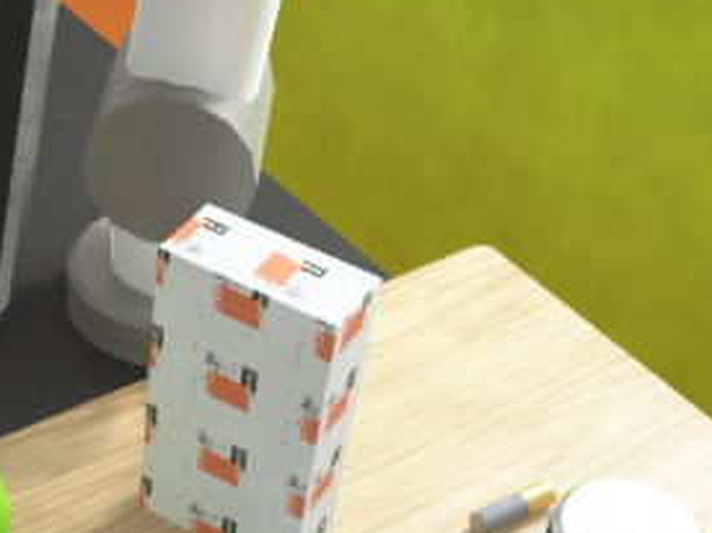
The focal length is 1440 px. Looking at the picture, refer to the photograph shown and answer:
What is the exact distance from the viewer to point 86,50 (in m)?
1.086

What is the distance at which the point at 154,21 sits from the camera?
721 mm

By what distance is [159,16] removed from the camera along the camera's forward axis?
0.716m

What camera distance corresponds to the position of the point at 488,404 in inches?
32.92

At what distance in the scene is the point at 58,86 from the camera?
3.415 feet

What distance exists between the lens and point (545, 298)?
92.3cm

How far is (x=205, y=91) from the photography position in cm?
73.3
